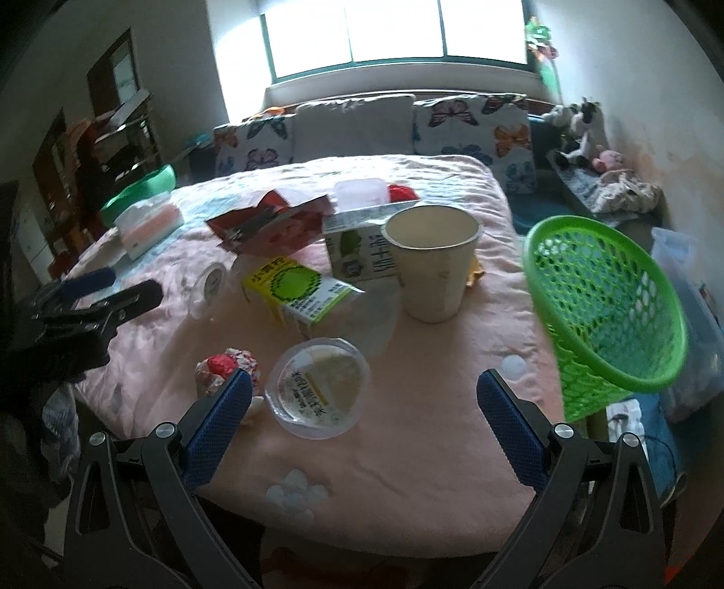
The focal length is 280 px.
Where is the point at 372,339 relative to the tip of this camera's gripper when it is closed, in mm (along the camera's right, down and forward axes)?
(6, 3, 104)

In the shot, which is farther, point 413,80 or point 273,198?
point 413,80

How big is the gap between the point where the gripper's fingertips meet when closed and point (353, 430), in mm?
74

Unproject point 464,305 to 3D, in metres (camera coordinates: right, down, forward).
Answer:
(0.093, 0.012, 0.245)

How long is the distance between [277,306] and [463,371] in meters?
0.155

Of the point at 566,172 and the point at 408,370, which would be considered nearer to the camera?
the point at 408,370

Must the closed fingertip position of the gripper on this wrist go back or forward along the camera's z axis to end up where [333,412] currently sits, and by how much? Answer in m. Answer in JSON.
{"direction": "forward", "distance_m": 0.037}

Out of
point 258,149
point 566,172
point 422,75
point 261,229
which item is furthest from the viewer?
point 422,75

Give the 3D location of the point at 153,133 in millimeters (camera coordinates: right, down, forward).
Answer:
(-1588, -1193, 1389)

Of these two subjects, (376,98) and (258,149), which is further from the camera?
(258,149)

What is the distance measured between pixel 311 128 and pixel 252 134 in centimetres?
31.8

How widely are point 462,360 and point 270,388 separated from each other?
0.143 metres

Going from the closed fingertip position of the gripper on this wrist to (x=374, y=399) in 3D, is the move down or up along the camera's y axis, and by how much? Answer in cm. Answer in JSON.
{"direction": "down", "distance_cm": 4.1}

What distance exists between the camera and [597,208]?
68.9 centimetres

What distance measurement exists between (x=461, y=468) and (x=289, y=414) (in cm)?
11.6

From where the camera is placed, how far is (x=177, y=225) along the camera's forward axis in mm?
502

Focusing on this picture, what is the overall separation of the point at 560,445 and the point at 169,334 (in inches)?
13.76

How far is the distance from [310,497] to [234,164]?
4.959 ft

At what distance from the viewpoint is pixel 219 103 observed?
50.17 inches

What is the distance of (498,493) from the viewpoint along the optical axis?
125 mm

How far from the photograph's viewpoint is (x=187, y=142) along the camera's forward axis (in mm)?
1444

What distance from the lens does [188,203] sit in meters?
0.621

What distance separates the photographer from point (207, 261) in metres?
0.366

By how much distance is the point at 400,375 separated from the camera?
0.204 m

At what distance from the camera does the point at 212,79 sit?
1.153 m

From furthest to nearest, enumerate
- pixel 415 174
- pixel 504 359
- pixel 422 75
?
1. pixel 422 75
2. pixel 415 174
3. pixel 504 359

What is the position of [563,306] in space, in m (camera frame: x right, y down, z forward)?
(0.353, 0.026, 0.403)
